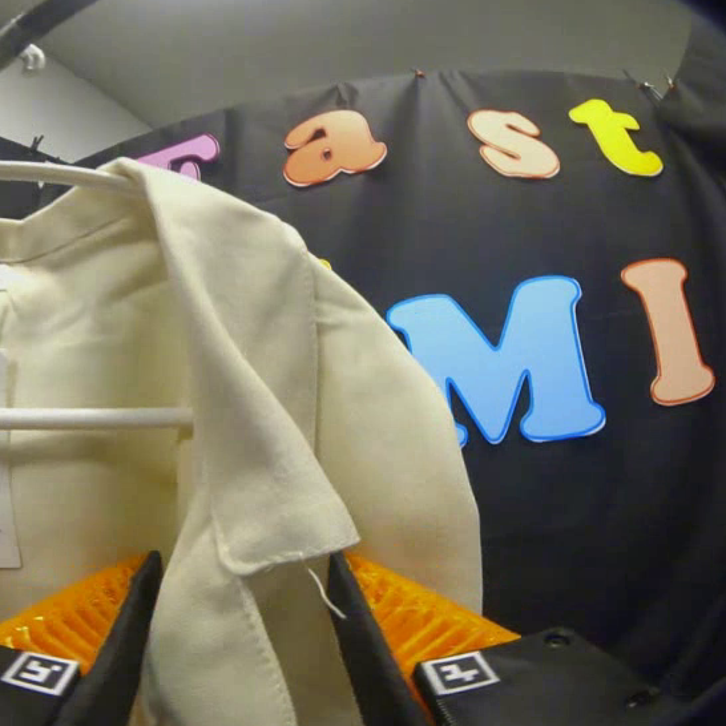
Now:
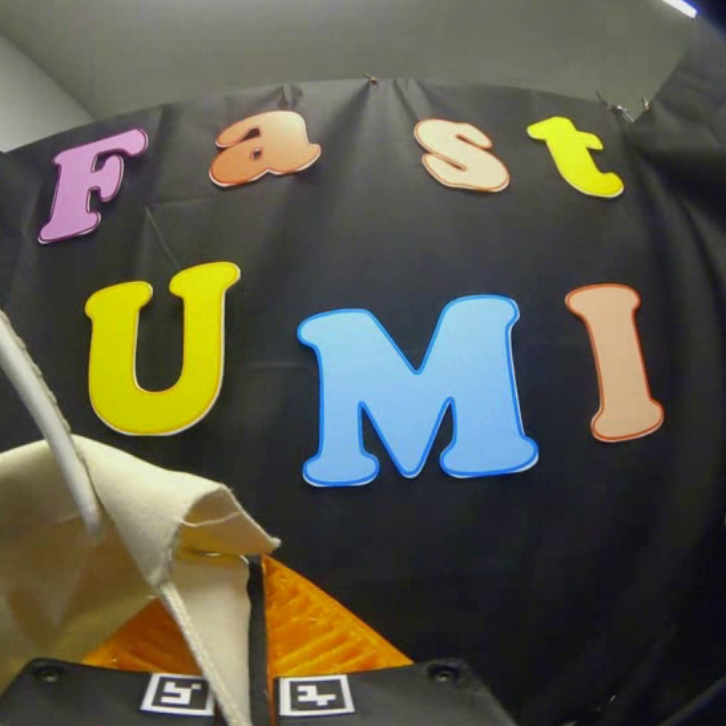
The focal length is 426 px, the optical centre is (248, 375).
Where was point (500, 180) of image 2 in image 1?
[551, 166]
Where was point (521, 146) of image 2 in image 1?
[566, 131]
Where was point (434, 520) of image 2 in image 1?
[517, 482]
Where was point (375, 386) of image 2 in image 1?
[460, 363]
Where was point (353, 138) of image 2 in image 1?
[412, 134]
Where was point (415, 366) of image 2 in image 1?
[494, 343]
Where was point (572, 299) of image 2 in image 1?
[627, 275]
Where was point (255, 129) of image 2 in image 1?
[321, 130]
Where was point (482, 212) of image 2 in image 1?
[538, 197]
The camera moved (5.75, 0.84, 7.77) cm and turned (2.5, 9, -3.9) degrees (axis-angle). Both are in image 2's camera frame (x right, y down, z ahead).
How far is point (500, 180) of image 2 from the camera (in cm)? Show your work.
Same point in image 1: (551, 166)
Lens distortion: too large to triangulate
Estimated depth ≈ 60.9 cm
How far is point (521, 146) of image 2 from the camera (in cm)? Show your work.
Same point in image 1: (566, 131)
Lens distortion: too large to triangulate
Estimated depth ≈ 61.0 cm
